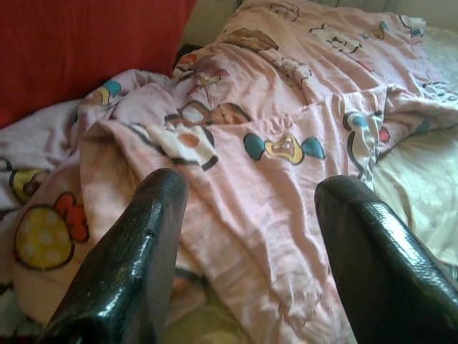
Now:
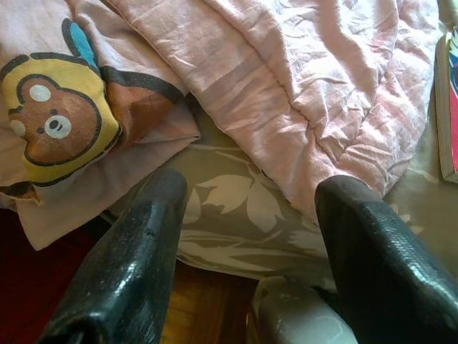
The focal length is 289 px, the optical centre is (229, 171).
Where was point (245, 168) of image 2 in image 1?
[235, 328]
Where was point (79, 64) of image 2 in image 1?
hidden
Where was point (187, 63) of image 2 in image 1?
[206, 261]
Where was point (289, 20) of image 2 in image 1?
[271, 225]
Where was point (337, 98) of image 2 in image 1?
[300, 286]
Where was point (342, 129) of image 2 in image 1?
[302, 309]
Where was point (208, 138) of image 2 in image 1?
[211, 302]
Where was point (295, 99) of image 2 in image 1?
[272, 286]
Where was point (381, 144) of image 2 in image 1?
[327, 323]
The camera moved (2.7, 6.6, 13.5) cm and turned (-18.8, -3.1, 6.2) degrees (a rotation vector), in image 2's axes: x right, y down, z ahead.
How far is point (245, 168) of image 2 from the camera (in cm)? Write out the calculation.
Same point in image 1: (235, 328)
Lens distortion: small
With the camera's turn undone = (235, 328) rotated by (18.8, 3.1, -6.2) degrees = (260, 219)
Shift in y = 219 - 168 = 51 px
Pixels from centre = 219 - 171 = 48 px
Depth = (focal length · move down - pixels from centre · move ahead) / shift = (289 · 6.6 - 48 · 13.5) / 51 = (1907.4 - 648) / 51 = 1259.4 / 51 = 24.7 cm
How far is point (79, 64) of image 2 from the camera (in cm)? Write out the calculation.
Same point in image 1: hidden, so can't triangulate
Depth by eye ≈ 17.1 cm
